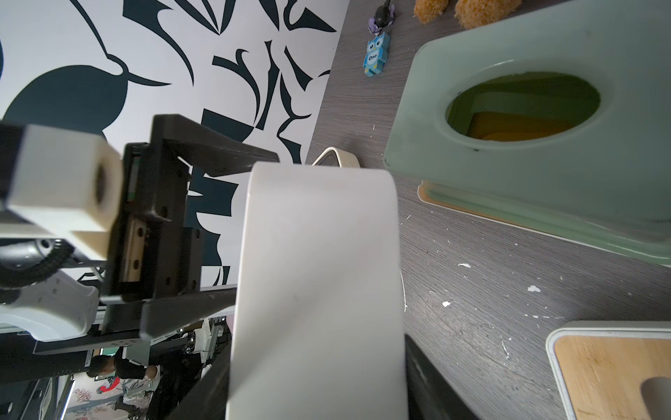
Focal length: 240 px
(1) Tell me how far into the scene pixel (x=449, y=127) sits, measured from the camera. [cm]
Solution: Somewhere near 18 centimetres.
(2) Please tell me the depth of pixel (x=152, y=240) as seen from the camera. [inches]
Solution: Somewhere near 6 inches.
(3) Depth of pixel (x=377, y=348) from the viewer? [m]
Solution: Approximately 0.08 metres.
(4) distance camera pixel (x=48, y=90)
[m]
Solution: Looks like 0.45 metres.
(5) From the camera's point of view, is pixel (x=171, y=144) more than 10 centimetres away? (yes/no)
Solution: yes
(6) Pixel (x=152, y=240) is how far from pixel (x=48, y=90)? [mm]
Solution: 560 millimetres or so.
